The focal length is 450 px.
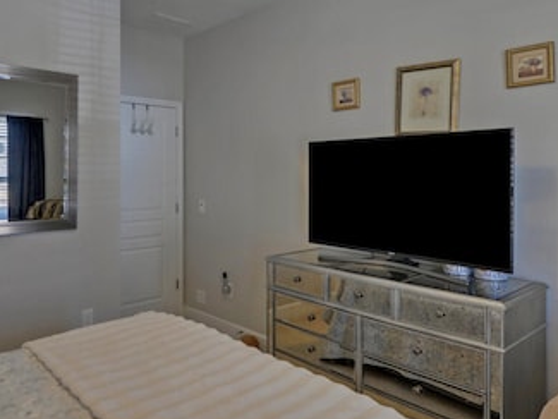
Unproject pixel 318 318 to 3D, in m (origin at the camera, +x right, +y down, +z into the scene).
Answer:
(0.18, 0.59, 2.58)

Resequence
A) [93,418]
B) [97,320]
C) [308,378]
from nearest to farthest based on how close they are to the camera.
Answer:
1. [93,418]
2. [308,378]
3. [97,320]

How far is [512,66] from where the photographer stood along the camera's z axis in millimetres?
2397

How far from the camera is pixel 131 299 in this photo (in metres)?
3.83

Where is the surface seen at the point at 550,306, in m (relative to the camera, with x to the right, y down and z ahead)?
(1.19, 0.43, 2.37)

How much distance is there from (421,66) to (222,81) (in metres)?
1.67

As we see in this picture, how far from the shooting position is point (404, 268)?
2583 mm

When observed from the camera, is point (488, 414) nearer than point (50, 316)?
Yes

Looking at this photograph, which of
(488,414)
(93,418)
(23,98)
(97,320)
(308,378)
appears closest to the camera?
(93,418)

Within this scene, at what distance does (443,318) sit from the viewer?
2173 mm

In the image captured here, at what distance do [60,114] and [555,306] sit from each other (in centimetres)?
287

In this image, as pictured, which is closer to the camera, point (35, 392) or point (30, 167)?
point (35, 392)

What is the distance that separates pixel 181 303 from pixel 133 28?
2.56 metres

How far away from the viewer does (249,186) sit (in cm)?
360

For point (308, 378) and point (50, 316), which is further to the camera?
point (50, 316)

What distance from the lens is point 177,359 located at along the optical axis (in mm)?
1557

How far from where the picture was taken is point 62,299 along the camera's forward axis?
2777 mm

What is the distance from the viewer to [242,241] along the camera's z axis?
12.1 feet

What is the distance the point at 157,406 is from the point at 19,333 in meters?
1.84

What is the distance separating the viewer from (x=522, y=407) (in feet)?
7.25

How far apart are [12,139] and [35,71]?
46 cm

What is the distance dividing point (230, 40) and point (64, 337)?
2.78 metres

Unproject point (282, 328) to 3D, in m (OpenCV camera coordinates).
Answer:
(-0.01, 0.70, 2.77)
